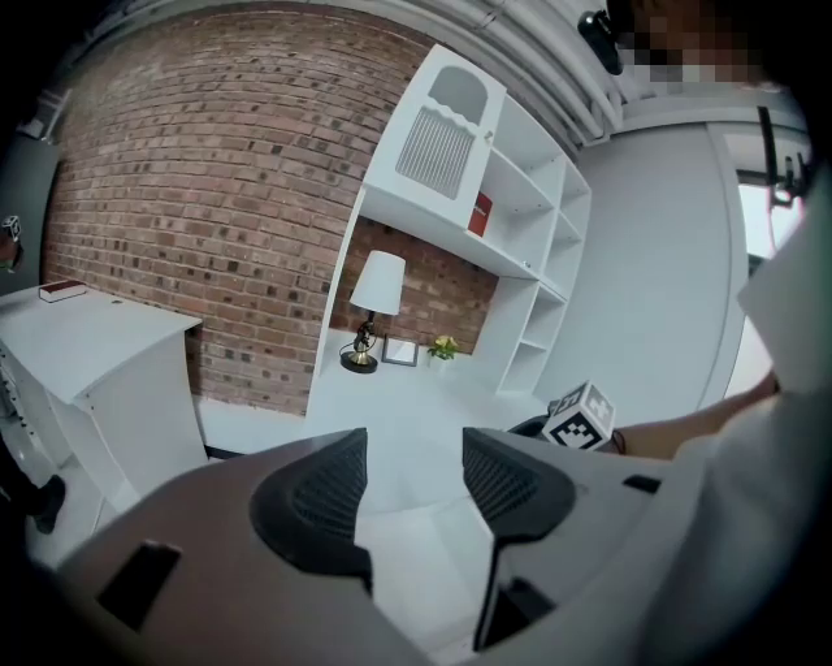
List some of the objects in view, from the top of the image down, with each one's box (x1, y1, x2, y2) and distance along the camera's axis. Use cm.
- white shelf cabinet: [360, 47, 592, 393], 44.7 cm
- red book: [468, 193, 493, 237], 71.6 cm
- white table lamp: [341, 251, 406, 373], 55.7 cm
- white desk: [303, 329, 546, 515], 47.6 cm
- picture frame: [381, 336, 419, 367], 80.2 cm
- potted yellow flower plant: [428, 336, 459, 371], 81.6 cm
- black and white marker cube: [542, 381, 615, 450], 18.2 cm

